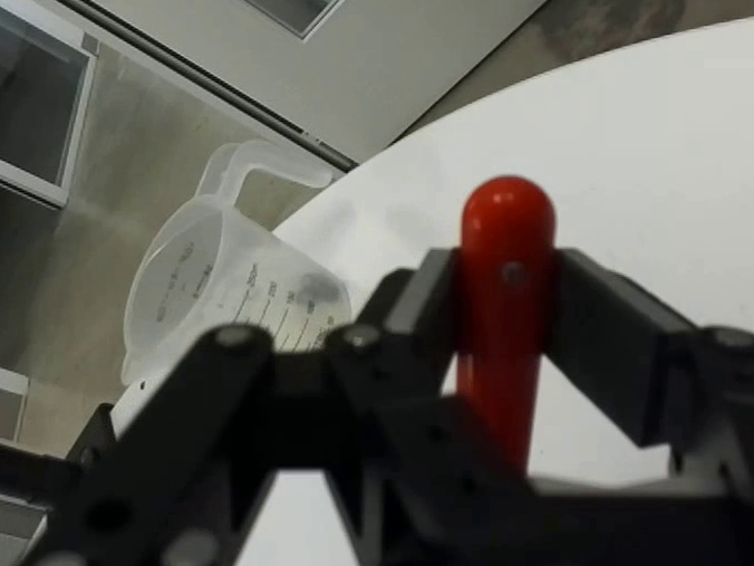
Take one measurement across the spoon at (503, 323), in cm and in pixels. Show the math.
Physical span: about 1.6 cm
Opposite edges: (462, 323), (547, 325)
Apparent span = sqrt((547 - 462)^2 + (325 - 323)^2) = 85 px
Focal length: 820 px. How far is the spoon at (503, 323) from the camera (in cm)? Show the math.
Depth = focal length * physical span / apparent span = 820 * 1.6 / 85 = 15.4 cm
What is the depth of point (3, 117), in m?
3.961
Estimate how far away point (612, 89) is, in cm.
33.3
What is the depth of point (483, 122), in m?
0.393
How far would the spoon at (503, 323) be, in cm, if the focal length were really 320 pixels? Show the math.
Depth = focal length * physical span / apparent span = 320 * 1.6 / 85 = 6.0 cm
